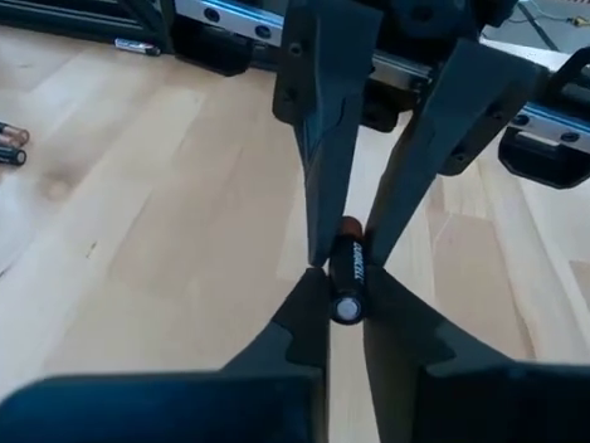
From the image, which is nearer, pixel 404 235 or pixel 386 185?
pixel 386 185

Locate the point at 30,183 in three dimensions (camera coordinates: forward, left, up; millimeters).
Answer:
(274, 176, 26)

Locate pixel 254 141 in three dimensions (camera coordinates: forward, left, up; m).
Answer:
(0.332, 0.032, 0.065)

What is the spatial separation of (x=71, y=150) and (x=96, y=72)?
12.3 cm

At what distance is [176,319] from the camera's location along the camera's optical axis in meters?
0.214

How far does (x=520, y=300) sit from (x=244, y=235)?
0.568ft

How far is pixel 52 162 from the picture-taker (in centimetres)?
29.1

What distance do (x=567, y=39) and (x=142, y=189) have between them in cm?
355.1

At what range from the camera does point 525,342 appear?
22.2 centimetres

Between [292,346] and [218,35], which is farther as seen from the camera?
[218,35]

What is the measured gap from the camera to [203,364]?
0.651 ft

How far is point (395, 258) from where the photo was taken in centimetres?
25.8

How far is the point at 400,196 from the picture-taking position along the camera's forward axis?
0.402ft

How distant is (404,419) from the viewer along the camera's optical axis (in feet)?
0.228

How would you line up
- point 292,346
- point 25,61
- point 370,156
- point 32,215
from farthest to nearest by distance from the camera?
point 25,61
point 370,156
point 32,215
point 292,346

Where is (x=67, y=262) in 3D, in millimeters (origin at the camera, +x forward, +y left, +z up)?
(233, 128, -23)

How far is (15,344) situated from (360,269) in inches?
7.16

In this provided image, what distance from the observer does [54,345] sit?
0.649 feet

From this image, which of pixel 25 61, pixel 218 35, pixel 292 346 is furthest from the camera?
pixel 25 61

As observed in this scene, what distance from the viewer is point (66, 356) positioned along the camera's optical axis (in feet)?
0.638

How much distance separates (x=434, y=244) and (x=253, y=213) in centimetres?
12.2

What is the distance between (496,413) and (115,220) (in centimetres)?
25.4

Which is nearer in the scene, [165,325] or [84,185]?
[165,325]
